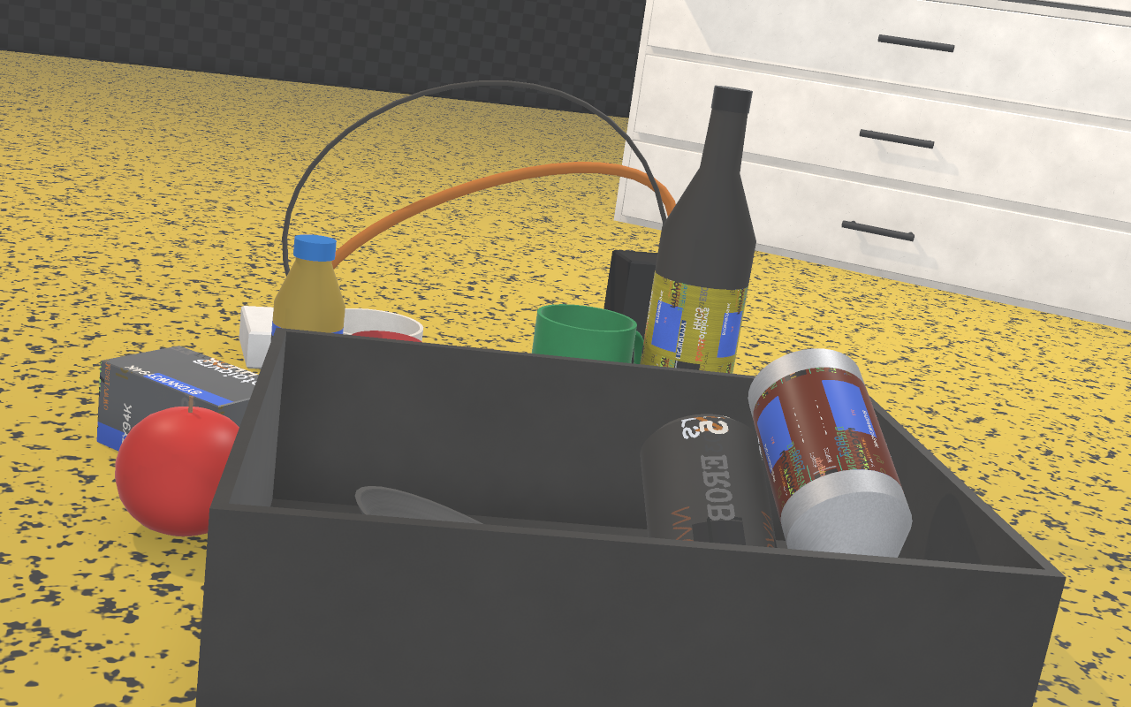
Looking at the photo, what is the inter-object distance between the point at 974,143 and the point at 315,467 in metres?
1.348

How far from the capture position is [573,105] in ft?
13.368

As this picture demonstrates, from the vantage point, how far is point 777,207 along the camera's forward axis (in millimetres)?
2057

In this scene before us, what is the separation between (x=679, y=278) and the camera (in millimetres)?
1019

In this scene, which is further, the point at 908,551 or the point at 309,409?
the point at 309,409

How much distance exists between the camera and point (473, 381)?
0.869 meters

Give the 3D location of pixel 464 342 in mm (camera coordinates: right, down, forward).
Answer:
(-103, -11, 1329)

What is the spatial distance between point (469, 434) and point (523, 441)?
0.121ft

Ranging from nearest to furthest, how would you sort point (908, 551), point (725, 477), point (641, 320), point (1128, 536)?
point (725, 477), point (908, 551), point (1128, 536), point (641, 320)

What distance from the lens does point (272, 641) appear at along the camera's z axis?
0.586m

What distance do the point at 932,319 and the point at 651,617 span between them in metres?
1.257

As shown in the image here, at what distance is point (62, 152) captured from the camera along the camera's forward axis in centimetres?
208.7

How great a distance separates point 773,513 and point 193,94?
254.4 centimetres

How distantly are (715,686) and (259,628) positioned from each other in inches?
8.41

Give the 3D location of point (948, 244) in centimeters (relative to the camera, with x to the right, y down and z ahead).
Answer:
(57.4, -16.4, 195.6)

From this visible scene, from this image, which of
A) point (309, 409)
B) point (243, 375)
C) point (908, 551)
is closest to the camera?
point (908, 551)

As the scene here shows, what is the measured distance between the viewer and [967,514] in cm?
71.6

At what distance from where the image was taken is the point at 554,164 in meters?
1.278

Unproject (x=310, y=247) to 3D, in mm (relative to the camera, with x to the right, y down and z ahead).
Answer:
(-183, -76, 935)

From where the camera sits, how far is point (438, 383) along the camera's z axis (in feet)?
2.844

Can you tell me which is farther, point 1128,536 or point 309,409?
point 1128,536

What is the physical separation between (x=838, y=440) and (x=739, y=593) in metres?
0.122

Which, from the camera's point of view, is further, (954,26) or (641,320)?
(954,26)
